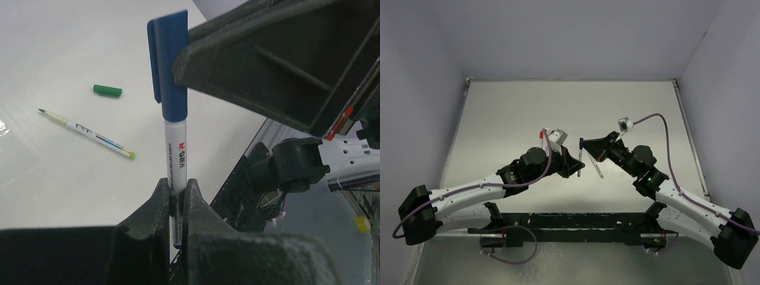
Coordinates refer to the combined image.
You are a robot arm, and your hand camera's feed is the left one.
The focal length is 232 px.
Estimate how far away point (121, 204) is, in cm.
31.2
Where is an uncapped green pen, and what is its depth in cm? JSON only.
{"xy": [89, 131], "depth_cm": 31.1}
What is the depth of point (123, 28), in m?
0.418
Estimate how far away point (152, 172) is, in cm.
35.7
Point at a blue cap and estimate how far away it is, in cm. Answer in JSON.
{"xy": [169, 65], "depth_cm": 8.5}
